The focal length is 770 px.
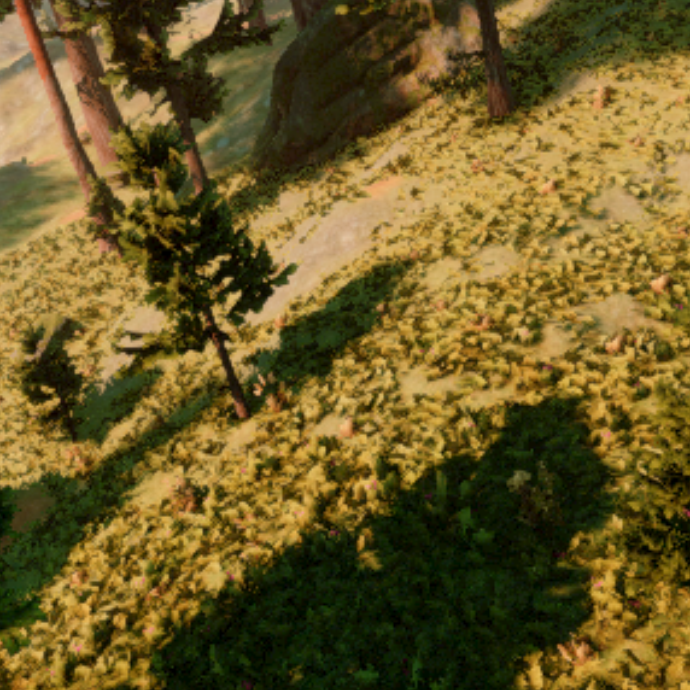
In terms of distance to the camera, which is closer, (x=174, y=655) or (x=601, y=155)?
(x=174, y=655)

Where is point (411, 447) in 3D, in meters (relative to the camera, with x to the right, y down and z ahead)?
(1.04, 1.54, 12.04)

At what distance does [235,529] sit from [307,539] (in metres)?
2.09

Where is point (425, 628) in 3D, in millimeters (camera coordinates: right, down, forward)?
(905, 3114, 8759)

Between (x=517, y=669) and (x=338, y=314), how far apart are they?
415 inches

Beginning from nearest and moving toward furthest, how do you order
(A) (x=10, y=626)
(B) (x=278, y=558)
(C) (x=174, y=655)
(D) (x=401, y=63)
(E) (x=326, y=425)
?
(A) (x=10, y=626) < (C) (x=174, y=655) < (B) (x=278, y=558) < (E) (x=326, y=425) < (D) (x=401, y=63)

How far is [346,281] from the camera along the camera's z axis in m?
19.5

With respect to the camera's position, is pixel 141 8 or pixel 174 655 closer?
pixel 174 655

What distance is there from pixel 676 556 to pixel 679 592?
223cm

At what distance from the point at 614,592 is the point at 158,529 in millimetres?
9055

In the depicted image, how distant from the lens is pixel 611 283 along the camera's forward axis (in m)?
14.0

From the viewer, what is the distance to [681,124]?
18.8 metres

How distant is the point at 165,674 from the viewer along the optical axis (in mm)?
10228

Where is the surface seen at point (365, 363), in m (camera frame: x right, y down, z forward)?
(0.41, 0.30, 15.02)

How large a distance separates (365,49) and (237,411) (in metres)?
18.2

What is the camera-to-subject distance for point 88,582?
14.2 metres

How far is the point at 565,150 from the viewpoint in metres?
19.9

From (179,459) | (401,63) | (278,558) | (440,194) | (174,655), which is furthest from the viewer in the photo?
(401,63)

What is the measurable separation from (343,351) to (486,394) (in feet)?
14.4

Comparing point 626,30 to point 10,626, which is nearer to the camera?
point 10,626

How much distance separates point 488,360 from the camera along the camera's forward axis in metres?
12.9

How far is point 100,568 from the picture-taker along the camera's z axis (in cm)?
1392

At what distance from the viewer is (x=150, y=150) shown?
1429 centimetres
